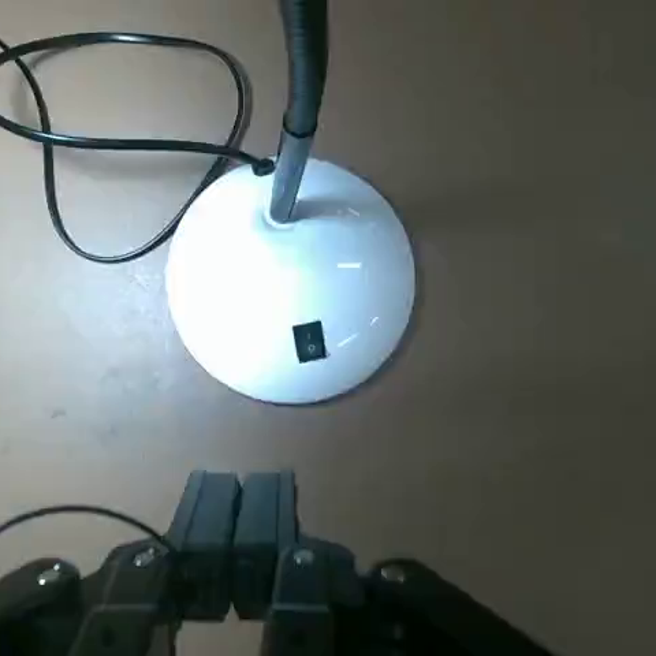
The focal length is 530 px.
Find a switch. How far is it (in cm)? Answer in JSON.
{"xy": [308, 342], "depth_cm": 28.9}
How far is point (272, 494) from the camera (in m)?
0.131
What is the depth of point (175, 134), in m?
0.306
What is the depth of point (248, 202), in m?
0.294
